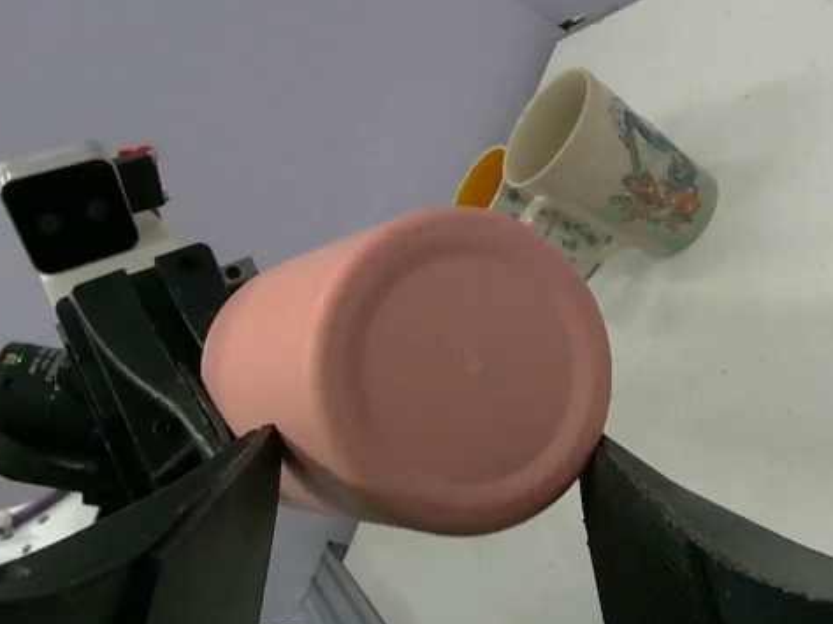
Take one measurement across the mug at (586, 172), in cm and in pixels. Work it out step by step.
Actual size ≈ 15.5 cm
Edge pixels: (520, 116), (680, 251)
Size in pixels = √((680 - 520)² + (251 - 116)²) = 209 px
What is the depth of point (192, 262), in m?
0.259
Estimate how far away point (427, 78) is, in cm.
84.2
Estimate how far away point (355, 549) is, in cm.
81.3
